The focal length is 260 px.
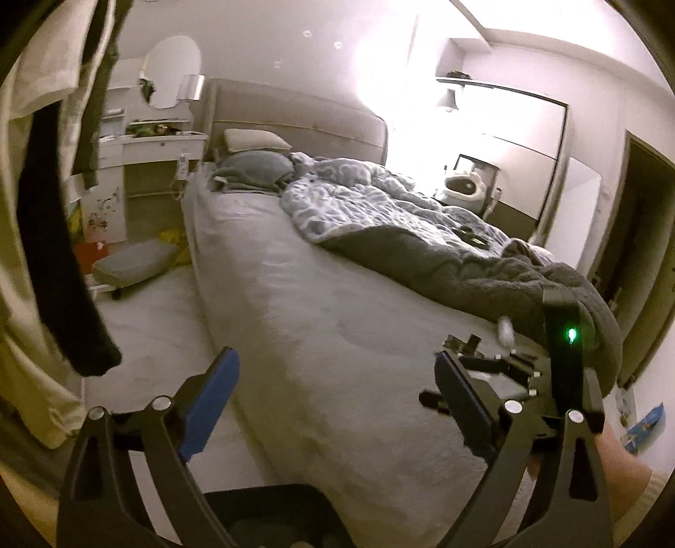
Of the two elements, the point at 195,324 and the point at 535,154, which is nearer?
the point at 195,324

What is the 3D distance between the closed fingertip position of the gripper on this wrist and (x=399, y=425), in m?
0.20

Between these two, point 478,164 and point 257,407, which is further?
point 478,164

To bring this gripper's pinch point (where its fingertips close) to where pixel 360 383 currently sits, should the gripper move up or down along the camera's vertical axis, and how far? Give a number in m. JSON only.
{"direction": "down", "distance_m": 0.099}

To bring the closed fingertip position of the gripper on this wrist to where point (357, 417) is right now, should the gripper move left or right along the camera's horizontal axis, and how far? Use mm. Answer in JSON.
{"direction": "right", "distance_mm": 25}

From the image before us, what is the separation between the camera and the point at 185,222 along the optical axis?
3.747 ft

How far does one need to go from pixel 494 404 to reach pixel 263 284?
1.490 ft

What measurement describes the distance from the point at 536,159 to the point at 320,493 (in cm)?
248.9

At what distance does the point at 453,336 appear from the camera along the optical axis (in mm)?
396

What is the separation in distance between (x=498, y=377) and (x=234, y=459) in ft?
2.02

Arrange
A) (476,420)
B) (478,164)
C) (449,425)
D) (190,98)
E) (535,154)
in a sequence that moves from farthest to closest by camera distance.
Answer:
(478,164) > (535,154) > (190,98) > (449,425) > (476,420)

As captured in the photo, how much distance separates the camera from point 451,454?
0.730ft

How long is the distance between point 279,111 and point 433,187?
1.55 meters

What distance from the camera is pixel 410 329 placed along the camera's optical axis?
0.42 m

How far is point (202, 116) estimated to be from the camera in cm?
119.9

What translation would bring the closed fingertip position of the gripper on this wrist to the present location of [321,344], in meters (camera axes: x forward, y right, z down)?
(0.235, -0.021, 0.060)

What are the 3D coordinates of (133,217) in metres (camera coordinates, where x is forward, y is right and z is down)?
(1.209, -1.246, -0.379)

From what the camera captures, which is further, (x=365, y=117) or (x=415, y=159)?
(x=415, y=159)

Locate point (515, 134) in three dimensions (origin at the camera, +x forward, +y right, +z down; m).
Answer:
(1.611, 1.585, -1.277)

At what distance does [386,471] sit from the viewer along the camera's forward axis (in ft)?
0.71

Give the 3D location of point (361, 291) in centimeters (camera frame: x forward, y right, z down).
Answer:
(49.9, 5.0, 2.5)

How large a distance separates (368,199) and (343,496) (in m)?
1.15

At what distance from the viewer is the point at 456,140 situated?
2105 millimetres

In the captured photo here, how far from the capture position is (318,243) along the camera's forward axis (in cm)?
63.2

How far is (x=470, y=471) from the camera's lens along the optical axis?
20.0 cm

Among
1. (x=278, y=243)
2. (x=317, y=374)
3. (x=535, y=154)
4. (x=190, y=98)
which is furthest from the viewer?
(x=535, y=154)

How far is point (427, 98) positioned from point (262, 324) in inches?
114.55
